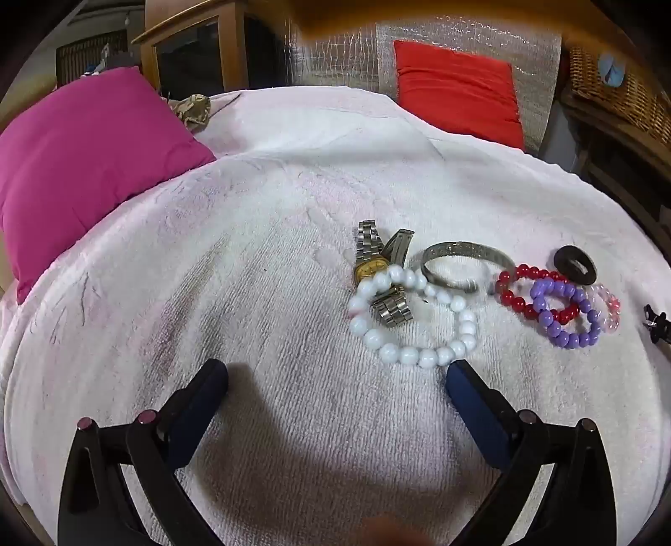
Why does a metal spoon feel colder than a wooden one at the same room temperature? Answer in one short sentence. Metal conducts heat away from your hand faster than wood does.
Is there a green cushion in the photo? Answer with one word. No
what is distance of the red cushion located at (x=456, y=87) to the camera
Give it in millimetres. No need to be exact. 528 millimeters
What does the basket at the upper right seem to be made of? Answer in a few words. Woven wicker
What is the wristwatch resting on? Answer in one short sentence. The wristwatch is resting on a white cloth.
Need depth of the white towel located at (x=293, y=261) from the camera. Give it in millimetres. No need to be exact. 154 millimeters
